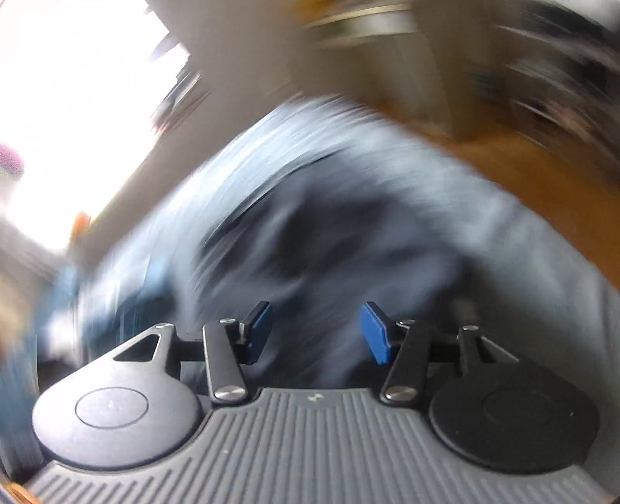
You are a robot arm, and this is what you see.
Prompt: what is distance of pixel x=85, y=201 to the camera
A: 2585 millimetres
B: 1520 millimetres
Response: B: 1520 millimetres

Prompt: What's the length of the vector from pixel x=510, y=152 to pixel x=151, y=110?
A: 2168 millimetres
B: 3966 millimetres
Response: A: 2168 millimetres

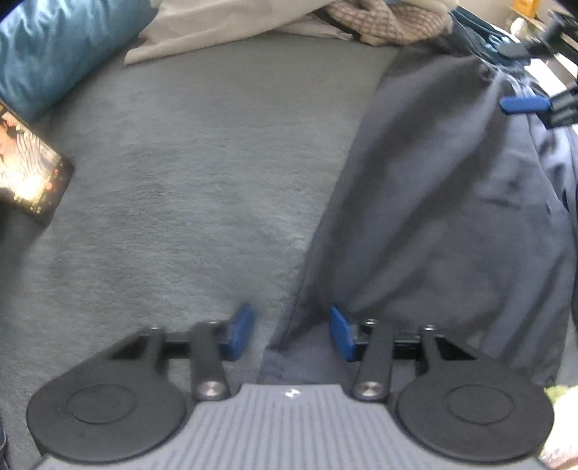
Prompt: what is distance of pixel x=174, y=106 to the camera
A: 222 millimetres
B: 405 millimetres
C: 1347 millimetres
D: 739 millimetres
Response: A: 222 millimetres

Prompt: What's the length of the vector from pixel x=353, y=149 to pixel x=230, y=198?
A: 572 millimetres
B: 99 millimetres
C: 319 millimetres
D: 178 millimetres
Response: B: 99 millimetres

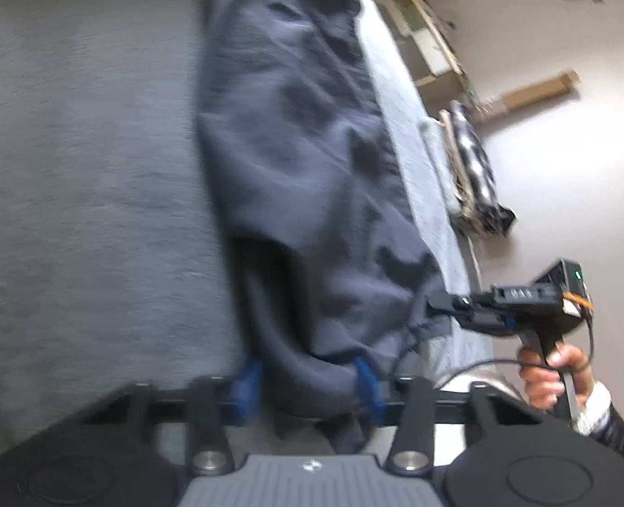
Prompt: what is distance of pixel x=580, y=251 to the camera
A: 2693 millimetres
B: 1462 millimetres
C: 9141 millimetres
D: 4962 millimetres
Response: B: 1462 millimetres

Prompt: What's the length of the vector from pixel x=423, y=321 to pixel x=556, y=90?
A: 1399 millimetres
B: 991 millimetres
C: 1974 millimetres
D: 703 millimetres
Response: C: 1974 millimetres

